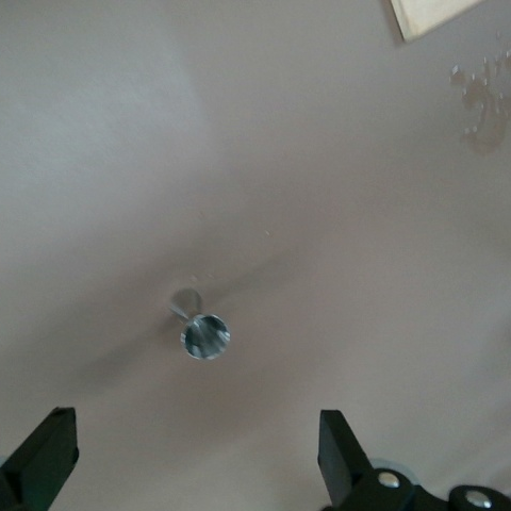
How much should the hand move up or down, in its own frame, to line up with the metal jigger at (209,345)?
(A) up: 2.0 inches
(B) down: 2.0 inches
(B) down: 2.0 inches
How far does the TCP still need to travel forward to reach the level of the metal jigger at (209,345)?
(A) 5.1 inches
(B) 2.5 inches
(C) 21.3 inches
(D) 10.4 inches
(D) 10.4 inches
